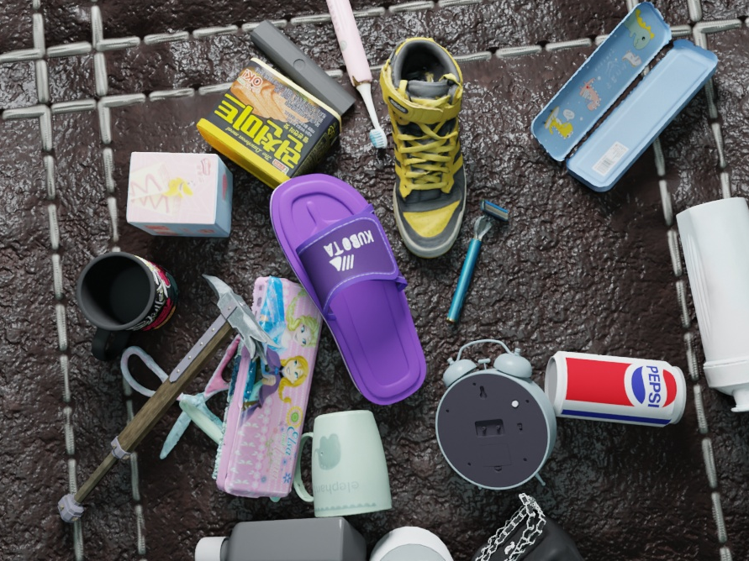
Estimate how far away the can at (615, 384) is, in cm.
82.9
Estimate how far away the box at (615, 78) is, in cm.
88.1
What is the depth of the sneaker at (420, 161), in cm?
83.7
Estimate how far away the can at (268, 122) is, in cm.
87.0
